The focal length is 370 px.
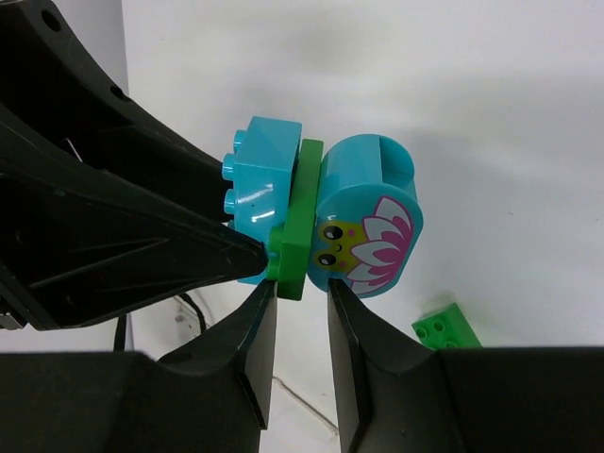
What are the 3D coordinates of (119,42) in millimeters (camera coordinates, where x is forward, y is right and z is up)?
(584, -301, 299)

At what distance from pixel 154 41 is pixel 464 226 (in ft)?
1.559

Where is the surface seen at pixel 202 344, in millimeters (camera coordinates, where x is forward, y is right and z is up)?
(81, -23, -25)

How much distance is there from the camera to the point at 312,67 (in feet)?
1.043

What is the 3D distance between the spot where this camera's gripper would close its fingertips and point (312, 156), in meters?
0.052

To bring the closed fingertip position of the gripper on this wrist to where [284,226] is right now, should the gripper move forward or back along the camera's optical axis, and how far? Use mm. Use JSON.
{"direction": "back", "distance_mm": 23}

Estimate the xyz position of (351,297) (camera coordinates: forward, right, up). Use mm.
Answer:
(117, 13, -21)

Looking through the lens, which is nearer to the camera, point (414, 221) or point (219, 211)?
point (414, 221)

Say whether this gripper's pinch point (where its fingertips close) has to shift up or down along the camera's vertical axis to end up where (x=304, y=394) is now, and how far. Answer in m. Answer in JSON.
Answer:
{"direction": "down", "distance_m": 0.163}

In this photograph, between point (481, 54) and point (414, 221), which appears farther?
point (481, 54)

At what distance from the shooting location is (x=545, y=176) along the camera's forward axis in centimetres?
21.4

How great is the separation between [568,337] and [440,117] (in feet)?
0.523

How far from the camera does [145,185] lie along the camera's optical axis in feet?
0.544

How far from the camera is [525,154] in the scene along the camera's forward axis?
220mm

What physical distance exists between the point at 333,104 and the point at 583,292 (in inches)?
8.68

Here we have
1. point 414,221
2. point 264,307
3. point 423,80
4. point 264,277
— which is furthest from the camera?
point 423,80

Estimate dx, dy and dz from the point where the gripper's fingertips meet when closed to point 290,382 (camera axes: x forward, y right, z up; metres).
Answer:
(0.280, -0.019, -0.154)

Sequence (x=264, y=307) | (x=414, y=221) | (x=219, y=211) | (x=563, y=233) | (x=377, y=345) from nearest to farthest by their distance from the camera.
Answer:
(x=377, y=345) < (x=264, y=307) < (x=414, y=221) < (x=219, y=211) < (x=563, y=233)

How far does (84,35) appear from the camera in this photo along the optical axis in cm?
60.2

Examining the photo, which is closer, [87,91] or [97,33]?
[87,91]

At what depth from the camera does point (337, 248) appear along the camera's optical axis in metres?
0.139

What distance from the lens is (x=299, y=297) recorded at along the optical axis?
0.141m

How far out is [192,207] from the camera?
173mm

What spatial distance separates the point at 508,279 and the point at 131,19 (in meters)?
0.591

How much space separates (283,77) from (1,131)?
27.3cm

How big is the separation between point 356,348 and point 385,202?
2.42 inches

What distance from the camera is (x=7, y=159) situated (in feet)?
0.330
